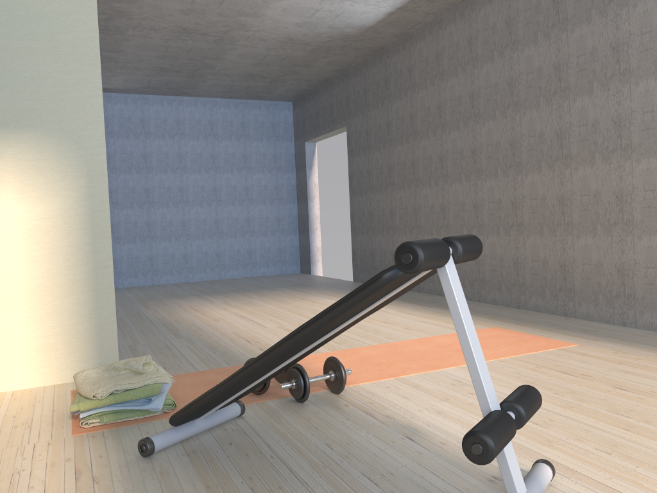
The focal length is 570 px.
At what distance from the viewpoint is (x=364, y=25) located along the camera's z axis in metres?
5.73

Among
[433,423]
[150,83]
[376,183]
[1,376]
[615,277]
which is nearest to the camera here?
[433,423]

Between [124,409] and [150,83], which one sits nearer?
[124,409]

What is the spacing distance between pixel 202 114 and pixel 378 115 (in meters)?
3.14

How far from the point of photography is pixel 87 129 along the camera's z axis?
10.2 feet

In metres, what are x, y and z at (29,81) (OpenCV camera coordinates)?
(-1.57, -0.86, 2.98)

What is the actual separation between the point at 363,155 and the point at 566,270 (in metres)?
3.38

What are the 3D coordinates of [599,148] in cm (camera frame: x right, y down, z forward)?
(190, -69, 399)

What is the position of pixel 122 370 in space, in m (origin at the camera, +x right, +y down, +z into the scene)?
(-0.93, 0.56, 2.57)

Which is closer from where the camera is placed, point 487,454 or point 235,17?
point 487,454

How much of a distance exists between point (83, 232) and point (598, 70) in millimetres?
3518

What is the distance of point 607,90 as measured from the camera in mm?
3903

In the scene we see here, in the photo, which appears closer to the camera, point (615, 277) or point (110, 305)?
point (110, 305)

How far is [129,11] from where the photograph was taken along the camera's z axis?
5099 millimetres

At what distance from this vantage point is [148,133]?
8271 millimetres

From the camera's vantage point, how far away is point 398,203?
6433mm

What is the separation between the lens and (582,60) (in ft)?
13.4

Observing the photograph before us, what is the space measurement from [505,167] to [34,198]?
360cm

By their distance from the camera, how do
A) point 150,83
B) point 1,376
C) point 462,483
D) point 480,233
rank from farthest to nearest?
1. point 150,83
2. point 480,233
3. point 1,376
4. point 462,483

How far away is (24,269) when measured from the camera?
2.99 m

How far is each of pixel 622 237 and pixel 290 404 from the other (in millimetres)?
2647

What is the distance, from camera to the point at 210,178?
8.65m

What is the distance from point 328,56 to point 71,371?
16.1ft
